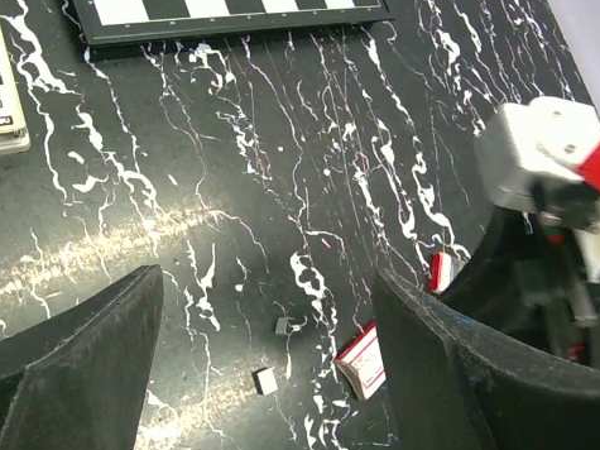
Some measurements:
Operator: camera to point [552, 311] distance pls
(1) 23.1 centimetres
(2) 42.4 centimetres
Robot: 1
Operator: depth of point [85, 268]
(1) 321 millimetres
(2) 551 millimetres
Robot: 1
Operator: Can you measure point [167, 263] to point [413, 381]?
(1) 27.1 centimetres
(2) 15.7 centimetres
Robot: 1
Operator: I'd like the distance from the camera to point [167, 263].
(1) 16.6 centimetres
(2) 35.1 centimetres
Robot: 2
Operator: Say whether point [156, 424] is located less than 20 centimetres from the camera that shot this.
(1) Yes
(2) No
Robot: 2
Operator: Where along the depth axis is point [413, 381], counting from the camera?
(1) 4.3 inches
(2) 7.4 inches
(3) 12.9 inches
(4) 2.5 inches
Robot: 1
